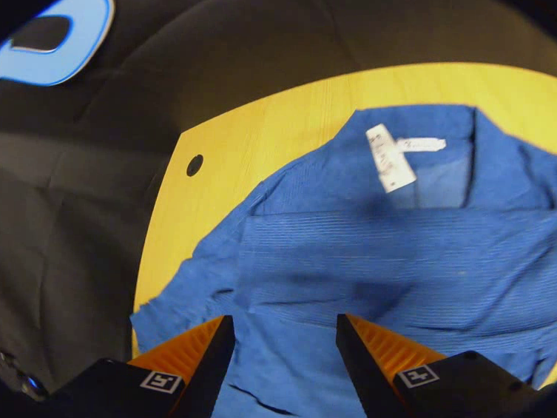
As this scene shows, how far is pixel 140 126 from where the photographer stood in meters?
0.497

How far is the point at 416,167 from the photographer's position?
21.9cm

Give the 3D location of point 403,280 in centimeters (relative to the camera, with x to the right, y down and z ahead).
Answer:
(11.2, 7.0, 18.1)

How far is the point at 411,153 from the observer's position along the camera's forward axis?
0.742 ft

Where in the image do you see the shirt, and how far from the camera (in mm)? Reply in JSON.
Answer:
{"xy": [393, 268], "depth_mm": 191}

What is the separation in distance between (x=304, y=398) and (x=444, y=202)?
27.2 centimetres

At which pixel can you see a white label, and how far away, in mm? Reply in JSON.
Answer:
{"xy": [390, 157], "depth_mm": 238}

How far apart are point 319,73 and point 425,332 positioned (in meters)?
0.421

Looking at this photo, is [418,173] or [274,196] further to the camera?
[274,196]

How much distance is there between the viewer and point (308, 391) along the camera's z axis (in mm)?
175

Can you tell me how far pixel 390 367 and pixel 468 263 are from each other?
14.7cm

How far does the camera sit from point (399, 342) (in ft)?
0.291

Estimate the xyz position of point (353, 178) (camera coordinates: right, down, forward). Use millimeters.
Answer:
(84, -39, 254)

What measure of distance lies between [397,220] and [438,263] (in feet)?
0.206

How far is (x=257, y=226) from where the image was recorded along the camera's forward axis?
0.950 feet

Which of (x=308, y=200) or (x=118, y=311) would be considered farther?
(x=118, y=311)

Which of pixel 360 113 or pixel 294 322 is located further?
pixel 360 113

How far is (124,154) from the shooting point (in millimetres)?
619

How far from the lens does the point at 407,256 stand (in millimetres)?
189
